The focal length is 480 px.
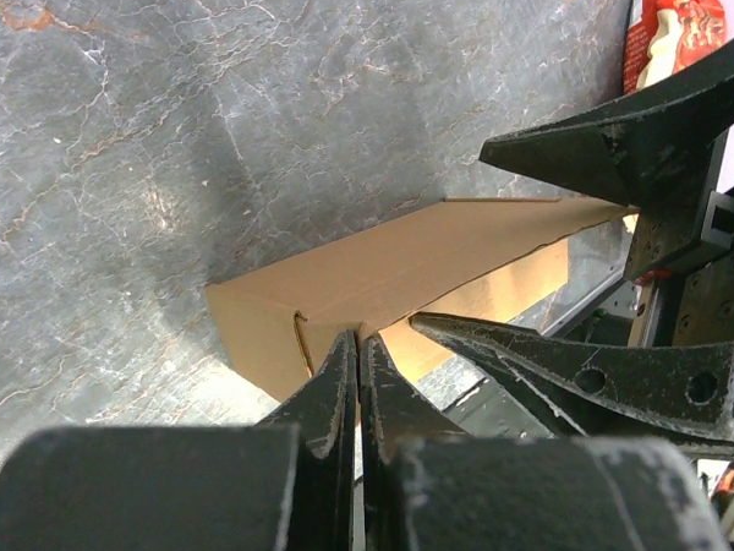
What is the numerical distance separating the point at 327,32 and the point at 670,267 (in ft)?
0.684

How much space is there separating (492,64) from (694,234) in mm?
233

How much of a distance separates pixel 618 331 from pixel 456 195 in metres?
0.239

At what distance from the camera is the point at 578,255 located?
1.538ft

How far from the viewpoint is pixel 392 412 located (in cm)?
8.5

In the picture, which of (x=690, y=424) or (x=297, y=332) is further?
(x=297, y=332)

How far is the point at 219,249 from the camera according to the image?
0.246 m

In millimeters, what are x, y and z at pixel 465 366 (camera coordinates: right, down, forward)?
(79, 73, 385)

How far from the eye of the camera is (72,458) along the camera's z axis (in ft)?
0.106

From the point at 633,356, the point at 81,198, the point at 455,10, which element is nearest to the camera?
the point at 633,356

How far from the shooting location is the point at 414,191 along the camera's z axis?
32.3 centimetres

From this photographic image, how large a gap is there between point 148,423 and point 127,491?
232 millimetres

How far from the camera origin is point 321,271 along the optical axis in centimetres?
23.2

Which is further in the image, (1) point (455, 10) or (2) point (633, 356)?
(1) point (455, 10)

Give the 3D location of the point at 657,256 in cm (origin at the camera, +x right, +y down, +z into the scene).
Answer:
(11.5, -0.7, 18.9)

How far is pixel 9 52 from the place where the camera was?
0.183m

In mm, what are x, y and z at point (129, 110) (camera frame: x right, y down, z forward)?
(-105, -73, 211)

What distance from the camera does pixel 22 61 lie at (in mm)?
186

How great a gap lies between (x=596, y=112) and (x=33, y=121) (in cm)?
22.5

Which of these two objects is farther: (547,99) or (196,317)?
(547,99)

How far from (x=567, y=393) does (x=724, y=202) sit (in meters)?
0.090

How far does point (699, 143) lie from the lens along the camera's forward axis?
0.180m

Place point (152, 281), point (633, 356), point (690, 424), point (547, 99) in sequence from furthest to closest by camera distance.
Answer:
point (547, 99) → point (152, 281) → point (633, 356) → point (690, 424)
